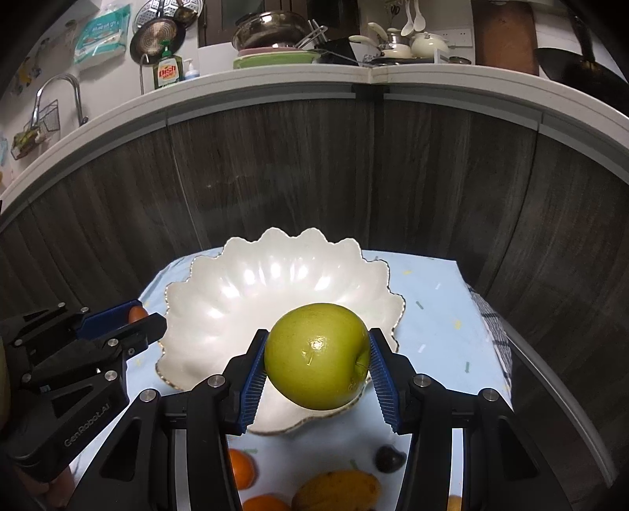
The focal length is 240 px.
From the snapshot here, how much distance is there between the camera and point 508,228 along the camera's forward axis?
0.28 meters

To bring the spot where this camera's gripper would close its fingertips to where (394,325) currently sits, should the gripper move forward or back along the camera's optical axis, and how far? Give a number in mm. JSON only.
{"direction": "forward", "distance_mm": 100}

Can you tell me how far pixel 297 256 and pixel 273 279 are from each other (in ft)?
0.16

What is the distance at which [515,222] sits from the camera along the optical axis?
265 millimetres

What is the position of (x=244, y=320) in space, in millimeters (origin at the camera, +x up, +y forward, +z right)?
(-67, 313, -98)

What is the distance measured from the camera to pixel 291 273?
359mm

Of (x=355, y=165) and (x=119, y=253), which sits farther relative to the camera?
(x=355, y=165)

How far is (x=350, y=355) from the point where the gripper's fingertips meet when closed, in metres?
0.04

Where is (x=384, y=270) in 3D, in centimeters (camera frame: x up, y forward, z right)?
(0.0, 28.3, 8.0)

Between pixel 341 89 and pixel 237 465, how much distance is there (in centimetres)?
62.9

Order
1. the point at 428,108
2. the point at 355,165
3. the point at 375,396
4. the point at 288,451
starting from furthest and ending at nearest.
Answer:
1. the point at 355,165
2. the point at 428,108
3. the point at 375,396
4. the point at 288,451

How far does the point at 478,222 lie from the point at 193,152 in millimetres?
526

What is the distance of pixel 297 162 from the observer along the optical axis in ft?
1.58

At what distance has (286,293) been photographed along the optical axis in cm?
34.6

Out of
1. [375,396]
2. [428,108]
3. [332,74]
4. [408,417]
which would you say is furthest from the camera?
[332,74]

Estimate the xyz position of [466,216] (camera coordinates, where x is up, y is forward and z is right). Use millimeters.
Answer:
(93, 356, 259)

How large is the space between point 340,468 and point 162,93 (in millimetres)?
577

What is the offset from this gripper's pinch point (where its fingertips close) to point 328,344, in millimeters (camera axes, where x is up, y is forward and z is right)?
(10, -45, 3)

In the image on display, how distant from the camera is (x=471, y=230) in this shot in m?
0.35

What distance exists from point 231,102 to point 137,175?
0.748 feet

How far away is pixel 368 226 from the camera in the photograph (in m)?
0.68

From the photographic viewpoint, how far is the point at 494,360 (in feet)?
0.74

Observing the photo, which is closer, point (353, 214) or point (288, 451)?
point (288, 451)

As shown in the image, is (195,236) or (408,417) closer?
(408,417)

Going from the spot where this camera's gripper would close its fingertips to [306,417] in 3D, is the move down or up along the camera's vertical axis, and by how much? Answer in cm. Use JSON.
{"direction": "down", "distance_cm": 8.0}

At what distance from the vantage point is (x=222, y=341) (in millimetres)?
285
